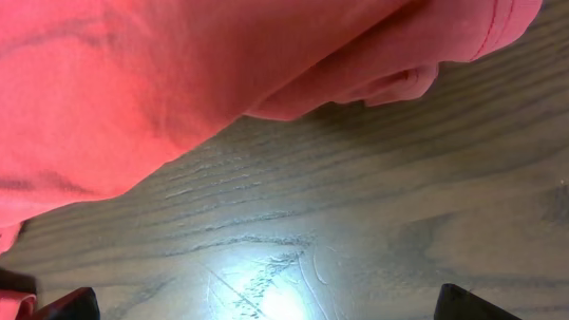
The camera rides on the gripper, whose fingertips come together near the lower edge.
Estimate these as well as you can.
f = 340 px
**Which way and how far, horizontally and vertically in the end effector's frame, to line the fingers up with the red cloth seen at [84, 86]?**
Left by 9.8 cm / up by 4.5 cm.

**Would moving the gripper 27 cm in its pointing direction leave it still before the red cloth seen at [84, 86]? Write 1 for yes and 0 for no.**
0

